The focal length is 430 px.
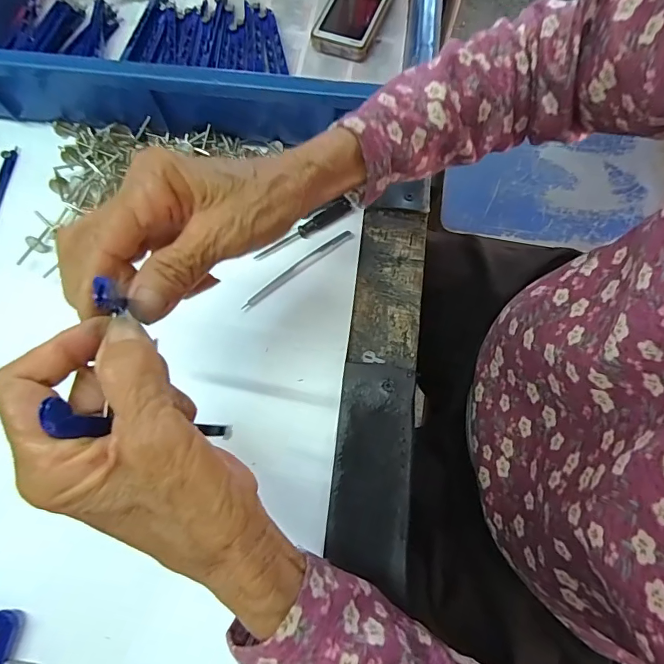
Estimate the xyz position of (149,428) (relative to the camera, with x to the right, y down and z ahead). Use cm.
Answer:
(-6.1, 3.2, 14.0)

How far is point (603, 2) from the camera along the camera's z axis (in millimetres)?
222

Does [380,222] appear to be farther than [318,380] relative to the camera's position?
Yes

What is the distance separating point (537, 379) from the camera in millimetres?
282

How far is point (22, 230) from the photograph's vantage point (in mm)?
356

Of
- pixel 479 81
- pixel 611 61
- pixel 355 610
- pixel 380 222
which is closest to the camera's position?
pixel 355 610

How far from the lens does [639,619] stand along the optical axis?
18.4 centimetres

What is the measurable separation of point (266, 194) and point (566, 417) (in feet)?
0.727

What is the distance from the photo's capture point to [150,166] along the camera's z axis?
0.578 ft

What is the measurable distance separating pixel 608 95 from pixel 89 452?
301mm

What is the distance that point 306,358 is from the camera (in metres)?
0.322

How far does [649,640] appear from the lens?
0.179 m

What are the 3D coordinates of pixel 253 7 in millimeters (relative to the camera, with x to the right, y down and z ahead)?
(-81, -332, 436)

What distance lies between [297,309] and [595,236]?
0.959 m

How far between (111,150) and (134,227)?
0.258 metres

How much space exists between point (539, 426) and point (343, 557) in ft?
0.500

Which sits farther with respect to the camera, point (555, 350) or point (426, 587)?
point (426, 587)

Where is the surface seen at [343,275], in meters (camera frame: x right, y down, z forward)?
(0.009, -0.046, 0.345)

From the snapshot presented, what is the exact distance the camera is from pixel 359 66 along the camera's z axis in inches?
16.27

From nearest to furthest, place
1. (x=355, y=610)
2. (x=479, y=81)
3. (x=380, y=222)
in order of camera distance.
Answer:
(x=355, y=610) → (x=479, y=81) → (x=380, y=222)

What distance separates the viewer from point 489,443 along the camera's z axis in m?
0.315

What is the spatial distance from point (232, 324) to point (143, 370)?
0.600ft

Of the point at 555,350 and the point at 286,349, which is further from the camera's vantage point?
the point at 286,349
